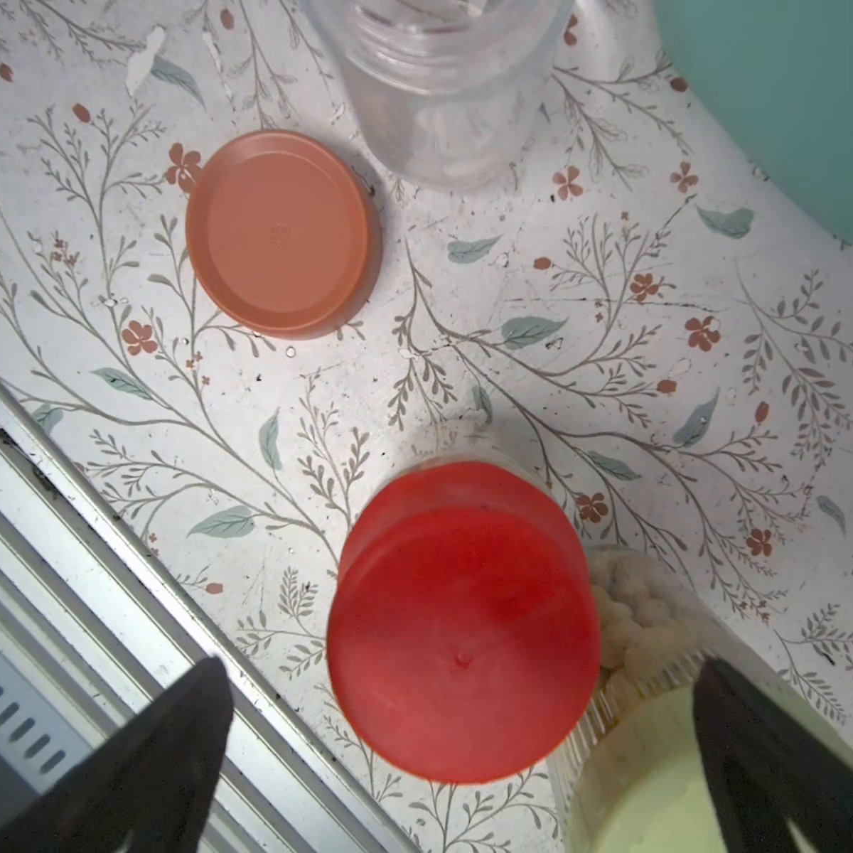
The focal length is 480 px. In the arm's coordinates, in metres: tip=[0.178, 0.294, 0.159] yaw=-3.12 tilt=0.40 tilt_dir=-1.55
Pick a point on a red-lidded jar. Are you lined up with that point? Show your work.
Red-lidded jar: at (462, 626)
Going straight down, the gripper lands at: (466, 654)
Offset right in the image ≈ -0.001 m
Offset up in the image ≈ 0.007 m
Image right, in the arm's axes = (cos(yaw), sin(yaw)) = (cos(-3.12), sin(-3.12)) = (-1.000, -0.022)
Image up, in the arm's axes = (-sin(yaw), cos(yaw)) = (0.022, -1.000)
Move = offset right · image right + offset up · image up = -0.001 · (-1.000, -0.022) + 0.007 · (0.022, -1.000) = (0.001, -0.007) m
Goal = tip + move = (0.178, 0.294) + (0.001, -0.007) = (0.179, 0.287) m
Length of the move = √(0.001² + (-0.007)²) = 0.007 m
Lined up (within 0.02 m)? 0.007 < 0.02, so yes
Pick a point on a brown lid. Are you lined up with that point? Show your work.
Brown lid: at (281, 220)
Going straight down, the gripper lands at: (466, 654)
Offset right in the image ≈ -0.081 m
Offset up in the image ≈ 0.124 m
Image right, in the arm's axes = (cos(yaw), sin(yaw)) = (cos(-3.12), sin(-3.12)) = (-1.000, -0.022)
Image up, in the arm's axes = (-sin(yaw), cos(yaw)) = (0.022, -1.000)
Move = offset right · image right + offset up · image up = -0.081 · (-1.000, -0.022) + 0.124 · (0.022, -1.000) = (0.084, -0.122) m
Goal = tip + move = (0.178, 0.294) + (0.084, -0.122) = (0.262, 0.172) m
Length of the move = √(0.084² + (-0.122)²) = 0.148 m
Lined up (within 0.02 m)? 0.148 ≥ 0.02, so no
